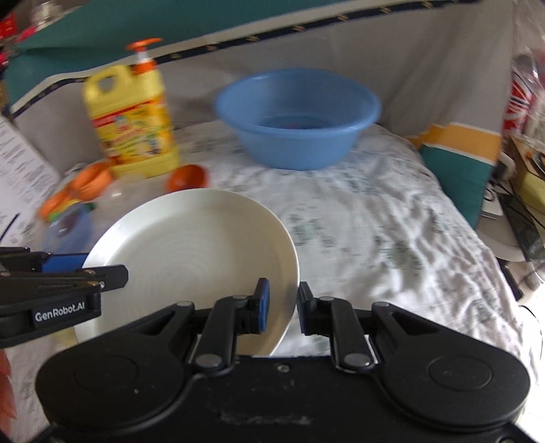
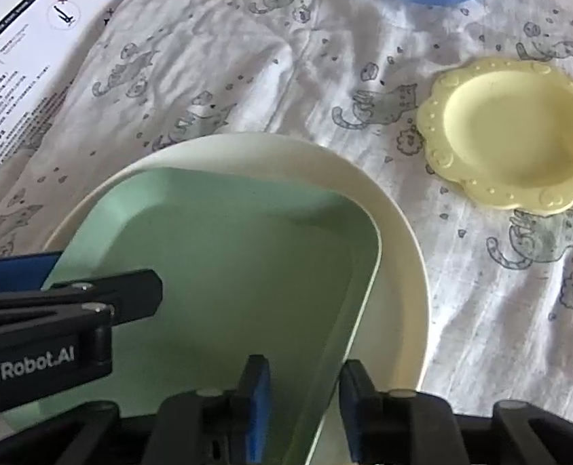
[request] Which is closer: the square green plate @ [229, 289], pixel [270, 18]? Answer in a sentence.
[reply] The nearer to the camera, of the square green plate @ [229, 289] and pixel [270, 18], is the square green plate @ [229, 289].
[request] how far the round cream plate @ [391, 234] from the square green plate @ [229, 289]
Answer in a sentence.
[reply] The actual distance between the round cream plate @ [391, 234] and the square green plate @ [229, 289] is close to 6.4 cm.
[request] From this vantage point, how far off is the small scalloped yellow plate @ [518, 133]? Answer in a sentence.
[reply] Relative to the camera, the small scalloped yellow plate @ [518, 133] sits at a depth of 22.2 cm.
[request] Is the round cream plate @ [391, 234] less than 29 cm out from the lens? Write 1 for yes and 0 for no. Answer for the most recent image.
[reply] 1
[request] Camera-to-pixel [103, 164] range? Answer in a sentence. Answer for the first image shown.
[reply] The estimated depth of pixel [103, 164] from the camera is 43.3 cm.
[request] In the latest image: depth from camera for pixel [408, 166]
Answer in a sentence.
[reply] The estimated depth of pixel [408, 166] from the camera is 22.9 cm.
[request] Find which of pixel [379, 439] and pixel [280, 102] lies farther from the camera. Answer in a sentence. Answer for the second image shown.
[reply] For pixel [379, 439] versus pixel [280, 102], the deeper object is pixel [280, 102].
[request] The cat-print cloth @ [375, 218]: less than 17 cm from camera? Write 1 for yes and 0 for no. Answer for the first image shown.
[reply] 0
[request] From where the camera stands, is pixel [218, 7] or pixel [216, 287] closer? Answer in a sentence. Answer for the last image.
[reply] Of pixel [218, 7] and pixel [216, 287], the lower depth value goes to pixel [216, 287].
